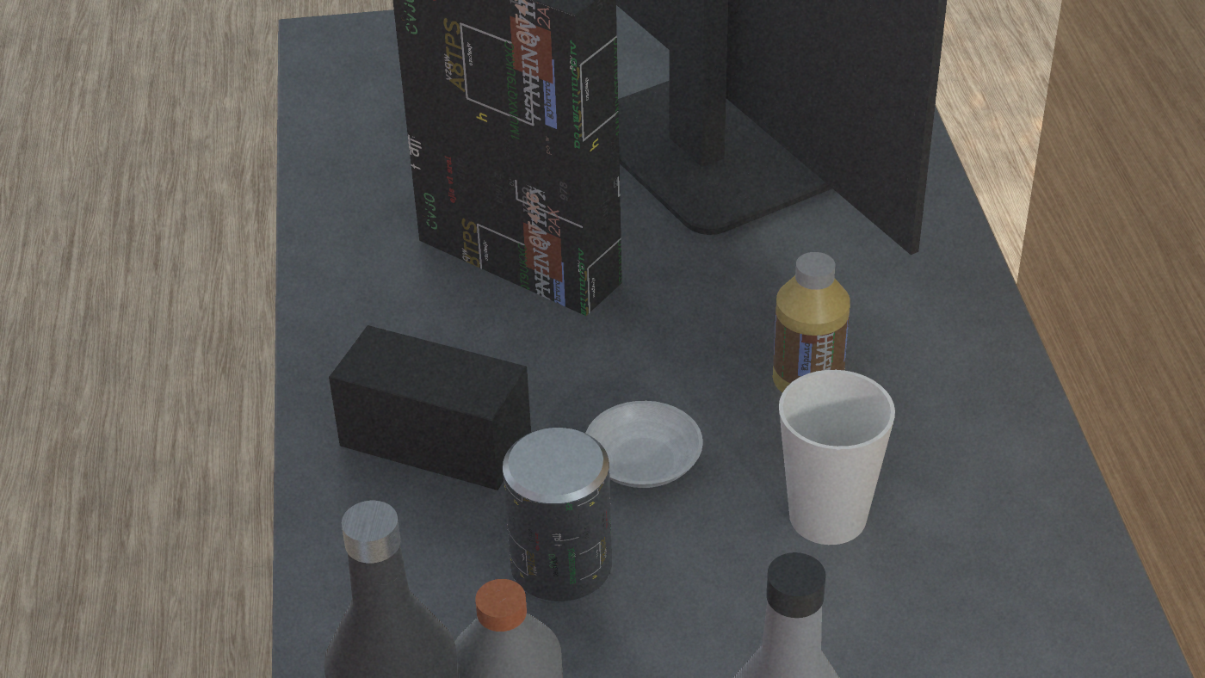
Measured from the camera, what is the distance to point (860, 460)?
1.324 meters

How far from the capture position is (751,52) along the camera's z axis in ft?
5.343

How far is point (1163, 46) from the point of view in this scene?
180.1cm

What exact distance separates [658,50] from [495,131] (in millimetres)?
415

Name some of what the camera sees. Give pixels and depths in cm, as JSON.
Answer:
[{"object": "bowl", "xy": [647, 442], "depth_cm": 147.2}, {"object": "box", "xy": [429, 405], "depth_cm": 140.8}]

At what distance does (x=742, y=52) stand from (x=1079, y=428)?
438 millimetres

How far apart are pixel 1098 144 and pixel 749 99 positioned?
0.523 m

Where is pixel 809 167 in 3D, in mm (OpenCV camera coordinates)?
(177, -147, 1614)

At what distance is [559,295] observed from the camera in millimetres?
1597

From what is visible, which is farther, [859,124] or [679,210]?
[679,210]

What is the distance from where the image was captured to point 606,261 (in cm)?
158.4

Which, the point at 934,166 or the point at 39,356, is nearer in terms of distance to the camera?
the point at 934,166

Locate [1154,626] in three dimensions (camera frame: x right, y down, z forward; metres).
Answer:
(0.388, 0.202, 1.328)

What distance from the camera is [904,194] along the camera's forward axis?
150.1 centimetres

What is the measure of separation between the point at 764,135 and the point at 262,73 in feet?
5.652

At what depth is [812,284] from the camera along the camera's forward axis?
4.744 ft

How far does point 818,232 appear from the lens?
1670 millimetres

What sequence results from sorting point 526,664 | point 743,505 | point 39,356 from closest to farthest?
point 526,664
point 743,505
point 39,356
